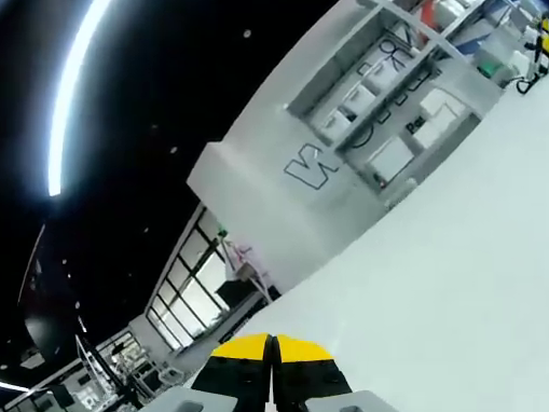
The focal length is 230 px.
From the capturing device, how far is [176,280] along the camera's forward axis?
4599mm

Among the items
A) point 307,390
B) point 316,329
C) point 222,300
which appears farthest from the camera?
point 222,300

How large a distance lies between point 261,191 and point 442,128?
2038mm

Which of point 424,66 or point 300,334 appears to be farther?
point 424,66

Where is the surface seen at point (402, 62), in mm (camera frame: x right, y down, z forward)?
(1348, -1569, 1782)

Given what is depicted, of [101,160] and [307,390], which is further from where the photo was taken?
[101,160]

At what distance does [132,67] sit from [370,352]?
2.384m

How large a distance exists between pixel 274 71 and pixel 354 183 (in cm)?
164.0

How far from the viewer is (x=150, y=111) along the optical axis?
205.1cm

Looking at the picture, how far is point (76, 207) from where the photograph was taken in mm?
1992

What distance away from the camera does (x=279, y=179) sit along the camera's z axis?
8.824 feet

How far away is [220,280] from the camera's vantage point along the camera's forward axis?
4.019 m

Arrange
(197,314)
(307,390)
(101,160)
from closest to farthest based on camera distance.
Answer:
(307,390) < (101,160) < (197,314)

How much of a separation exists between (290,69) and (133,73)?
1.712 m

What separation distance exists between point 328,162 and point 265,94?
1117mm

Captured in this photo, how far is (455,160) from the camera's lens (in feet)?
1.604

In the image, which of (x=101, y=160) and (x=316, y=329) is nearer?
(x=316, y=329)

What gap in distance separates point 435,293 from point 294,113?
7.075 feet

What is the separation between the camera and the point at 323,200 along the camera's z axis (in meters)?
2.538

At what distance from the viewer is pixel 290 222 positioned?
2.614m

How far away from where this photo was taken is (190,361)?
235.9 cm

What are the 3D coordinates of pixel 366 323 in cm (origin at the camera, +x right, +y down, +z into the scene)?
(12.6, 15.4, 26.0)

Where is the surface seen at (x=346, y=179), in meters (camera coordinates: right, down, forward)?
(0.788, -0.299, 2.406)
